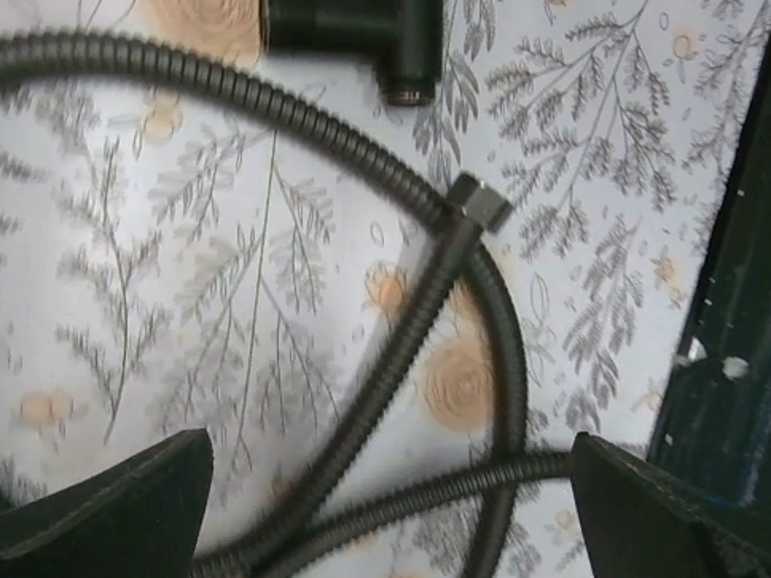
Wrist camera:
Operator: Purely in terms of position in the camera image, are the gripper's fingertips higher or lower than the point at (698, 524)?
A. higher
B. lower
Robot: A.
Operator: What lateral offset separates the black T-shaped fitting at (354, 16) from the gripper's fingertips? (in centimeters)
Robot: 1.3 cm to the left
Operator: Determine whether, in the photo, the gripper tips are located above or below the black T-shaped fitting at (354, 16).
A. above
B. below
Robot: B.
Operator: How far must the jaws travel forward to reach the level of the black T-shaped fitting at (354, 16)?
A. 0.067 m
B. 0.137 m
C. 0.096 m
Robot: B.
